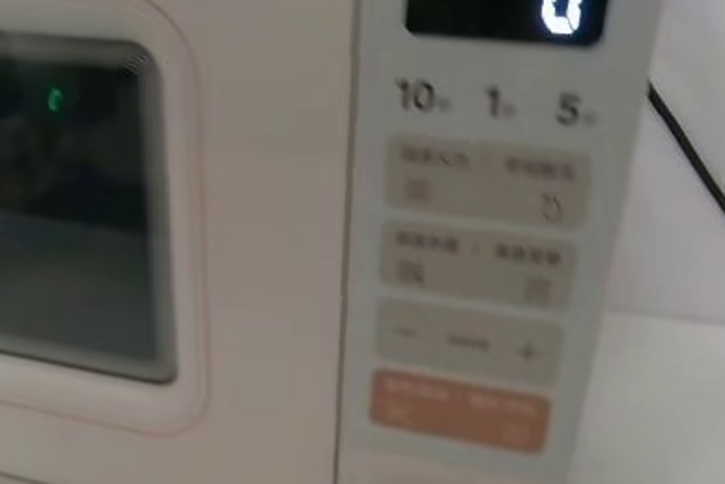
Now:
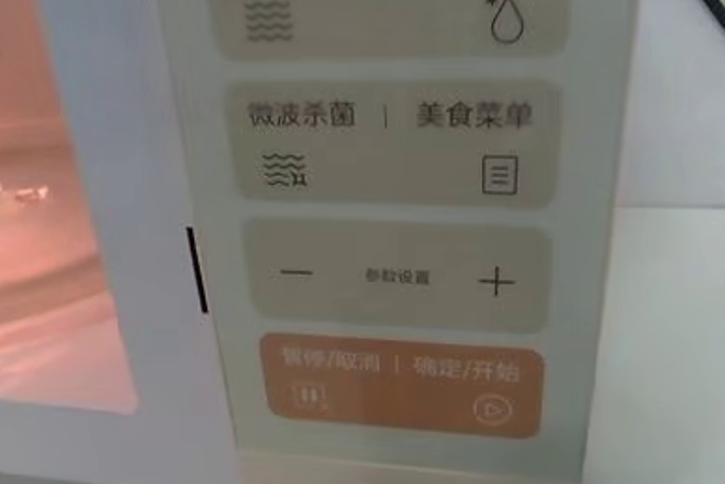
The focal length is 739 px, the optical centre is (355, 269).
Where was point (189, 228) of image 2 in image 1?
[344, 298]
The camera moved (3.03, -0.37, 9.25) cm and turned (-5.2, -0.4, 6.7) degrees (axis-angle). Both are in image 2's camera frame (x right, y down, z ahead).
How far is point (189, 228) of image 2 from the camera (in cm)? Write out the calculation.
Same point in image 1: (344, 298)
Lens distortion: small
With the camera's turn undone = (344, 298) rotated by (5.2, 0.4, -6.7) degrees = (349, 232)
Shift in x = 349 − 189 = 160 px
Pixels from centre = 349 − 355 = -6 px
Depth = (focal length × move right − pixels from centre × move ahead) / shift = (739 × 3.03 − (-6) × 9.25) / 160 = (2239.17 − (-55.5)) / 160 = 2294.67 / 160 = 14.3 cm
